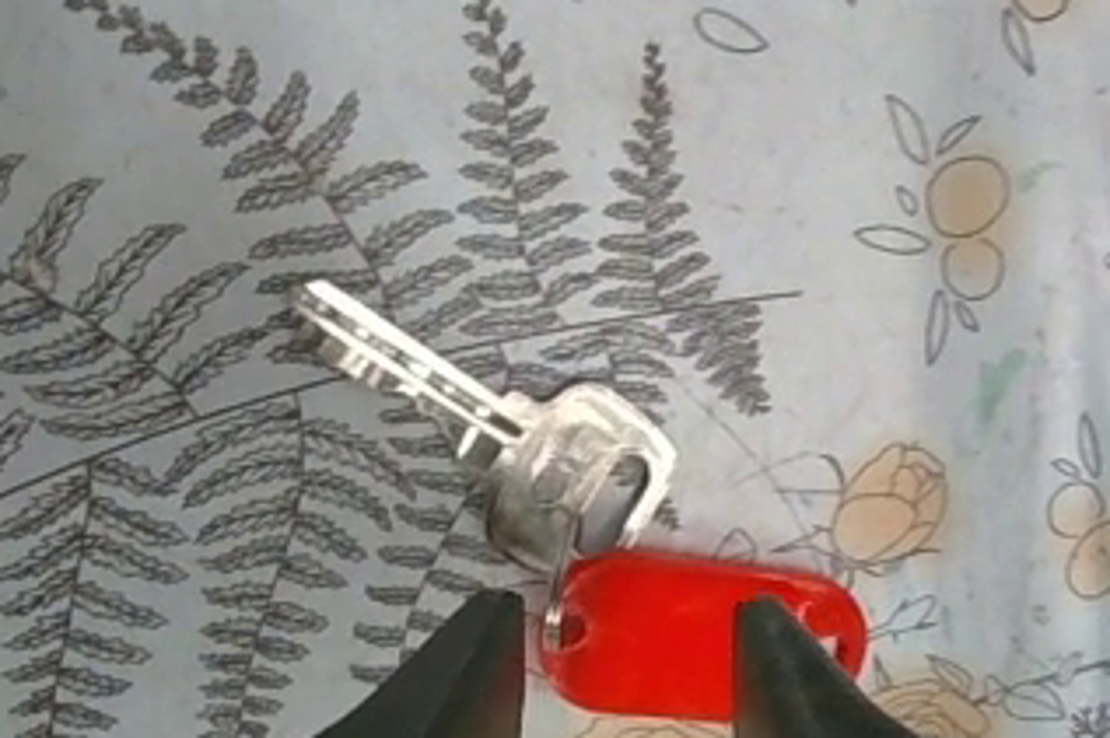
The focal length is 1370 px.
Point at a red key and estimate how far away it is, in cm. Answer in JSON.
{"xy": [649, 624], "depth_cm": 17.4}
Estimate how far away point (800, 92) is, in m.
0.172
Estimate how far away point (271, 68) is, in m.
0.150
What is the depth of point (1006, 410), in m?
0.193
